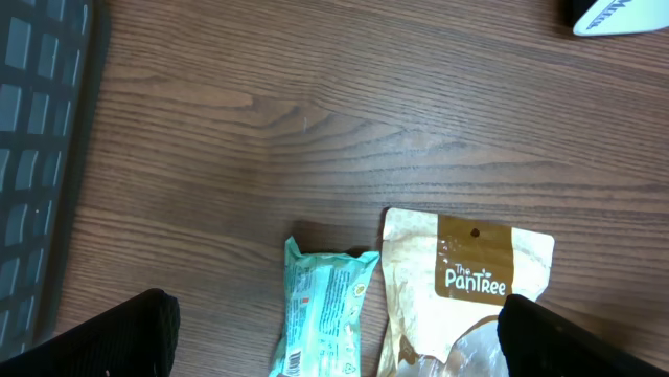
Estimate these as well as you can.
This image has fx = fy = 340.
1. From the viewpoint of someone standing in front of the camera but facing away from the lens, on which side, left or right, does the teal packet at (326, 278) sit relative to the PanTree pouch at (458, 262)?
left
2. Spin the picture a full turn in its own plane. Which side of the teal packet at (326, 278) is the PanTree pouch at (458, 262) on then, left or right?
right
